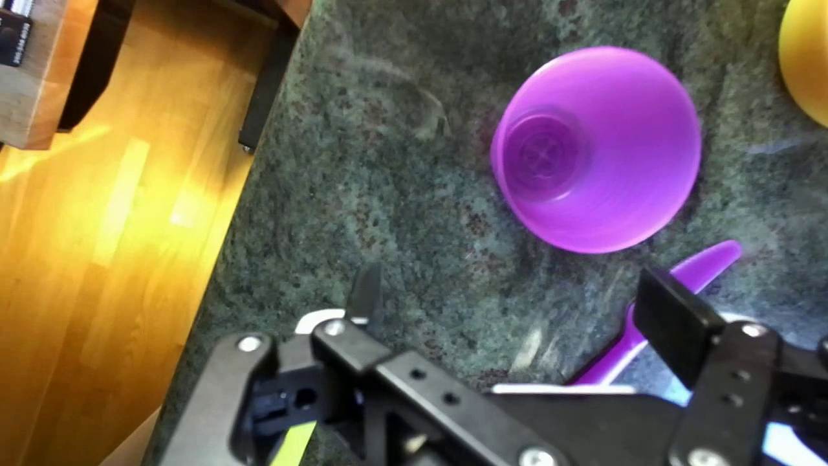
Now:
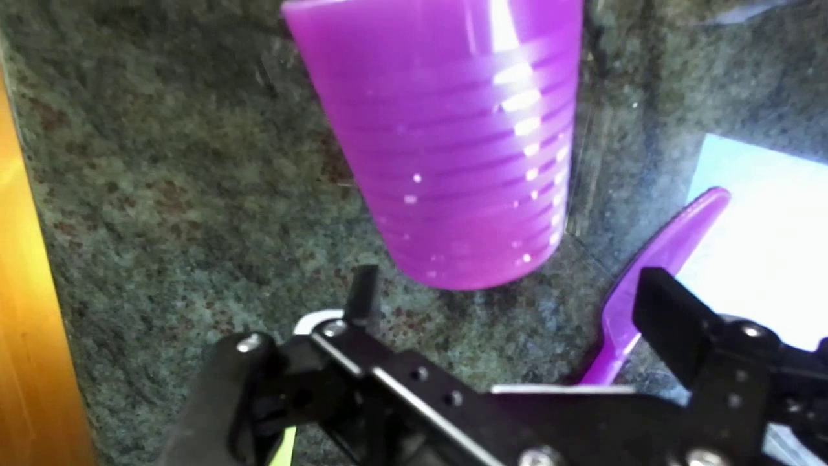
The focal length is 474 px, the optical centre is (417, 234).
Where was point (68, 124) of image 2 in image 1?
[341, 44]
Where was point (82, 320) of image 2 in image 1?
[272, 173]
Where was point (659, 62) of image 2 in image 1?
[712, 139]
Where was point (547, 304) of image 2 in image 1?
[591, 286]
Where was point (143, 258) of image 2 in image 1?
[336, 145]
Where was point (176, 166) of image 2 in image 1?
[390, 93]
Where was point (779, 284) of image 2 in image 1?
hidden
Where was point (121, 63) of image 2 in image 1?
[392, 21]
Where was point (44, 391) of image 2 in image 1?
[4, 342]
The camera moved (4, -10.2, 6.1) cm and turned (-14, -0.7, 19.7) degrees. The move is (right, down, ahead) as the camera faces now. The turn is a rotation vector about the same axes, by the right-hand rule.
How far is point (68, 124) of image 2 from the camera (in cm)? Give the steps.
In image 1: (341, 44)
Lens distortion: small
Without the rotation = (341, 44) rotated by (14, 0.7, -19.7) degrees = (248, -62)
Parallax in y = -62 - 124 = -186 px
Pixels from centre = -62 - 234 = -296 px
Depth = (focal length * move down - pixels from centre * move ahead) / parallax = (474 * (-10.2) - (-296) * 6.1) / (-186) = (-4834.8 - (-1805.6)) / (-186) = -3029.2 / (-186) = 16.3 cm
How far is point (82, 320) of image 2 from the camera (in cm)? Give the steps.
In image 1: (272, 173)
Lens distortion: small
Without the rotation = (272, 173) rotated by (14, 0.7, -19.7) degrees = (238, 108)
Parallax in y = 108 - 320 = -212 px
Pixels from centre = 108 - 234 = -126 px
Depth = (focal length * move down - pixels from centre * move ahead) / parallax = (474 * (-10.2) - (-126) * 6.1) / (-212) = (-4834.8 - (-768.6)) / (-212) = -4066.2 / (-212) = 19.2 cm
